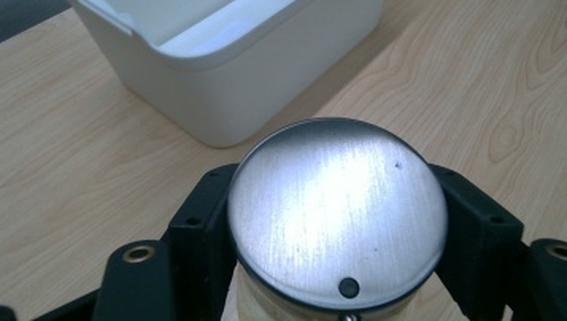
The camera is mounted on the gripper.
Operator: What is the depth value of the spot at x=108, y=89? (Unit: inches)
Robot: 12.8 inches
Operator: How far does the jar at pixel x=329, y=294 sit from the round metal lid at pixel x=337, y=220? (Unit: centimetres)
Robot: 1.6 centimetres
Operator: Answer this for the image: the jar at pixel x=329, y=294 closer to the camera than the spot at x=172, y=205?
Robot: yes
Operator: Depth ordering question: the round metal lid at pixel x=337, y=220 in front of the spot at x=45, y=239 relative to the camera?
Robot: yes
